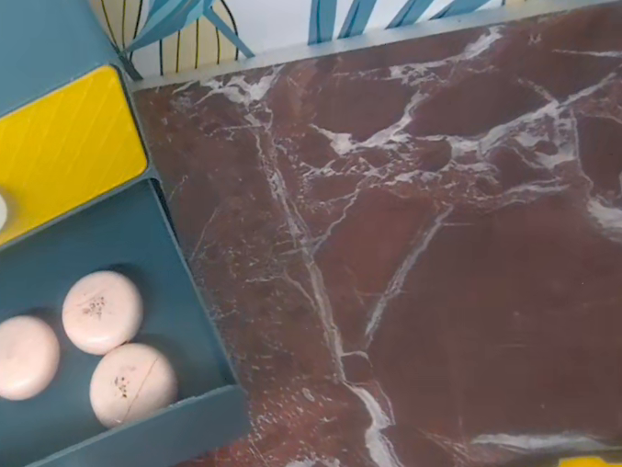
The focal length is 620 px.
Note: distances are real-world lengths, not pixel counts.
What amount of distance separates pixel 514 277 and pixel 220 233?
0.655 feet

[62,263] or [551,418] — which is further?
[551,418]

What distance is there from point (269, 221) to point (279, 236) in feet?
0.052

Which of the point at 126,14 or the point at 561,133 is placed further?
the point at 126,14

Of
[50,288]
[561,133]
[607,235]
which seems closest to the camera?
[50,288]

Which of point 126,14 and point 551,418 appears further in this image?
point 126,14

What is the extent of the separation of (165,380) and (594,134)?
0.356 m

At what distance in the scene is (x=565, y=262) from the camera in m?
0.472

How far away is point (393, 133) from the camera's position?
1.764 ft

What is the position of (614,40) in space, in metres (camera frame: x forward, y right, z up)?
(0.573, 0.208, 0.130)

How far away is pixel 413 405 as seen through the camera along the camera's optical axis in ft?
1.374

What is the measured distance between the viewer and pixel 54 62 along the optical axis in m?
0.277

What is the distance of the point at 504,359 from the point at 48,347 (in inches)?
11.05

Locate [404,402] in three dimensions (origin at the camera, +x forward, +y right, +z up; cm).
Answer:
(42.0, 5.2, -9.9)

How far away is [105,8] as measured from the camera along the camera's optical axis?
1.828 feet

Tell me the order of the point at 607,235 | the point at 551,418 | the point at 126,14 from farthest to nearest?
1. the point at 126,14
2. the point at 607,235
3. the point at 551,418

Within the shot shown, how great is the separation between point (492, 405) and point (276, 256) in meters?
0.166

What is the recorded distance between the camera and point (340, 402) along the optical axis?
419mm

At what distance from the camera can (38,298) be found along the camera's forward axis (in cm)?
37.0

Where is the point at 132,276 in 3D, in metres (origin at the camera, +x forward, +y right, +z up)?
(0.378, -0.112, -0.024)

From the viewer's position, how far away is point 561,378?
1.407 feet

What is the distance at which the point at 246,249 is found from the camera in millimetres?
485

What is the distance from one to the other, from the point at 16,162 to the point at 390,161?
1.025 ft
